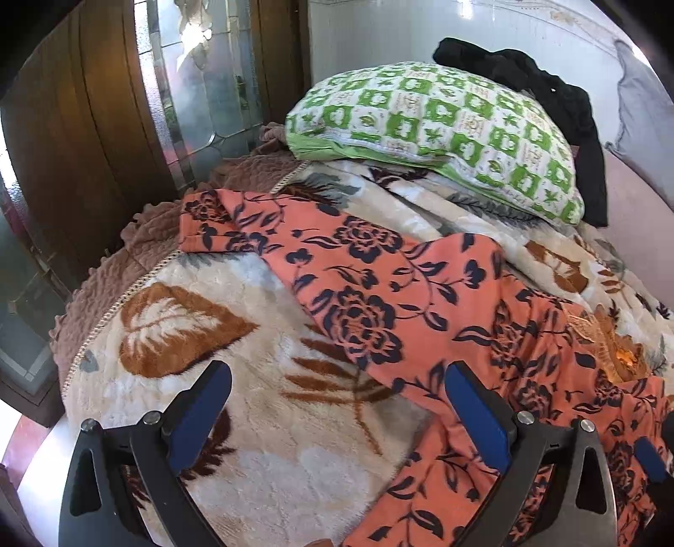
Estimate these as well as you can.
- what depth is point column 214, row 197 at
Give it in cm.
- 31.0cm
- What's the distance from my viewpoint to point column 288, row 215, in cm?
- 28.7cm
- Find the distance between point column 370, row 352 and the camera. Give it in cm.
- 18.8cm
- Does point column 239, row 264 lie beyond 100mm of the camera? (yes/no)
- Yes
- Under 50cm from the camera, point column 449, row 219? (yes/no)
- Yes
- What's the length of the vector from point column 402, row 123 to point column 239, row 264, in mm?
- 283mm
